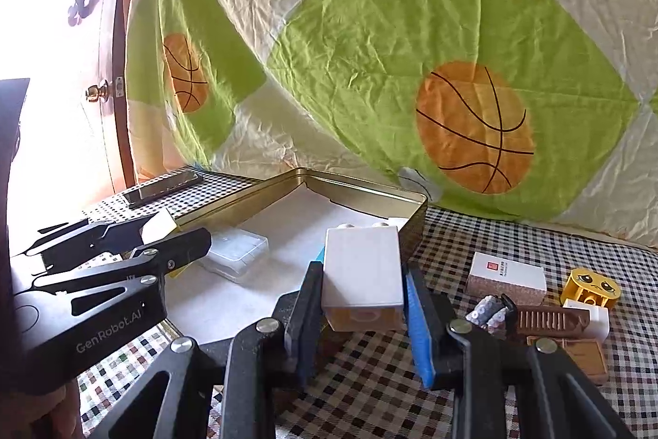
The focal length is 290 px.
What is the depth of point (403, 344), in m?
0.199
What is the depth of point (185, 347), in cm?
6.3
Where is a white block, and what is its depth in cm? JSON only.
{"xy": [362, 293], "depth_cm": 10.7}
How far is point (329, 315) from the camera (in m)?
0.110
